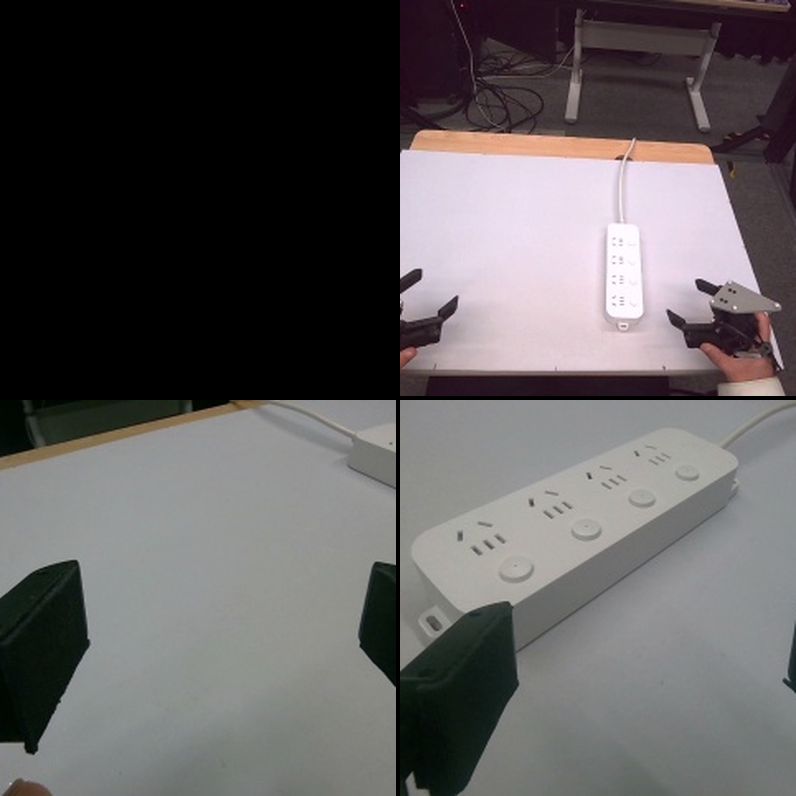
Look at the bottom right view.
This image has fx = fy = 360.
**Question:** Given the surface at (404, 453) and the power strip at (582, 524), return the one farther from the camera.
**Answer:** the surface at (404, 453)

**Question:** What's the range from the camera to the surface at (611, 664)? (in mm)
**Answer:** 169 mm

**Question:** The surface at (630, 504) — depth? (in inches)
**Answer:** 7.8 in

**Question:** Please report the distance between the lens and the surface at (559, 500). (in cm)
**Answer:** 19.7 cm

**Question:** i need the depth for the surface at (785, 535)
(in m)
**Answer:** 0.236 m

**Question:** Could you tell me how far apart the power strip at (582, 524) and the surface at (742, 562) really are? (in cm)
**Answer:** 10.4 cm

